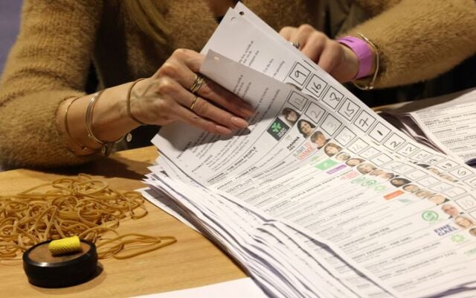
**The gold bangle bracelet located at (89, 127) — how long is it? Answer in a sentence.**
The longest visible dimension of the gold bangle bracelet located at (89, 127) is 6.5 cm.

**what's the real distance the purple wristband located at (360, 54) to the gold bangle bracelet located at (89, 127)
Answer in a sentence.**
A string stretched from the purple wristband located at (360, 54) to the gold bangle bracelet located at (89, 127) would measure 32.5 cm.

